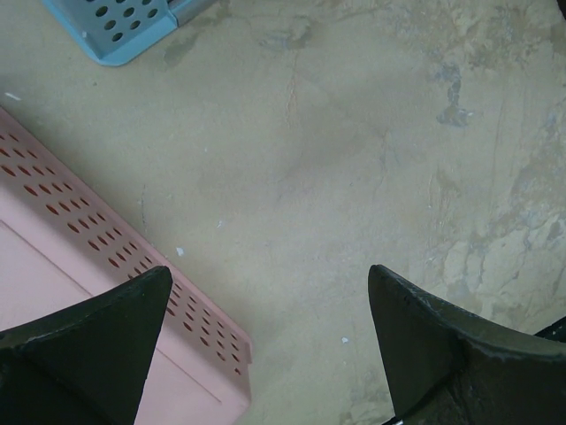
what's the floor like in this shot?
it's a worn, stained grey floor that looks like concrete.
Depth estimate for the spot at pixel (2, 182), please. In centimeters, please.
About 17.0 cm
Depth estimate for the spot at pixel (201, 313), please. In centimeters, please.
About 24.9 cm
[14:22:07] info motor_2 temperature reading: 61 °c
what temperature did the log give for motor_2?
the log gave 61 °c for motor_2.
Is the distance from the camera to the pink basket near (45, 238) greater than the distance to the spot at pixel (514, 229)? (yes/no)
No
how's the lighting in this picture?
it's fairly dim and soft, with darker areas near the edges.
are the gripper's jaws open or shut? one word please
open
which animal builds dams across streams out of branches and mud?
the beaver
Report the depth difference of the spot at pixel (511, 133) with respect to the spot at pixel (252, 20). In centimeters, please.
About 6.3 cm
